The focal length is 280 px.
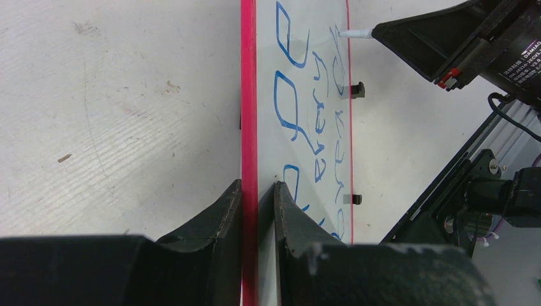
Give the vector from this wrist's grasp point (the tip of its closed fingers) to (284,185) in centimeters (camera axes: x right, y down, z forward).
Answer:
(1.2, -0.3, -1.7)

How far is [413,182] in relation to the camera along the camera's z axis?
45.5 cm

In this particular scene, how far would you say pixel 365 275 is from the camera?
0.103ft

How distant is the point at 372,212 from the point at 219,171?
0.246 meters

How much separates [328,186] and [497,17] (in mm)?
192

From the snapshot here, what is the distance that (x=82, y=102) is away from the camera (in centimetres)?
26.9

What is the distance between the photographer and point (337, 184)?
0.295 m

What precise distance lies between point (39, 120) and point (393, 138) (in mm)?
452

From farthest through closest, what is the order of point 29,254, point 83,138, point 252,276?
point 83,138 > point 252,276 > point 29,254

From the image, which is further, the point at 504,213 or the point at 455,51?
the point at 504,213

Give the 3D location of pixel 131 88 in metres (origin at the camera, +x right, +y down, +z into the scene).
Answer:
(-0.144, -0.071, 0.287)

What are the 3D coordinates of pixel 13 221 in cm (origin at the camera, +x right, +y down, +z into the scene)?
(-23.2, 5.9, 24.7)

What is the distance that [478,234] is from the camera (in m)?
0.516

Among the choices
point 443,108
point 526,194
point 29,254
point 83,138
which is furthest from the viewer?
point 443,108

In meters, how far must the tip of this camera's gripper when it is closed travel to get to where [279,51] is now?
0.077

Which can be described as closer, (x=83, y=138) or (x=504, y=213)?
(x=83, y=138)

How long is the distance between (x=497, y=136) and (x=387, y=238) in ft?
1.154

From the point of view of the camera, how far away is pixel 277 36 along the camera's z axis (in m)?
0.153

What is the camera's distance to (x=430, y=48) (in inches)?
10.21

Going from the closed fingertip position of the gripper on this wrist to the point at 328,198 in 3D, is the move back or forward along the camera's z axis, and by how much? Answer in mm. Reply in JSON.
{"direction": "forward", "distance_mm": 105}

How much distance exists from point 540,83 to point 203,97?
313 millimetres

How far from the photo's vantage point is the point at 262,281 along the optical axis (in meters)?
0.123

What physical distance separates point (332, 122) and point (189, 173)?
165 millimetres

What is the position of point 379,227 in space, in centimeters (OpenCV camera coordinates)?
(17.1, 10.9, 42.4)

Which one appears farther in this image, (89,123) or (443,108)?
(443,108)

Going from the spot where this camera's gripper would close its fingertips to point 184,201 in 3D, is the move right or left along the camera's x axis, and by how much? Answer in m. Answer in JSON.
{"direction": "left", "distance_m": 0.090}

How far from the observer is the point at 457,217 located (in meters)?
0.488
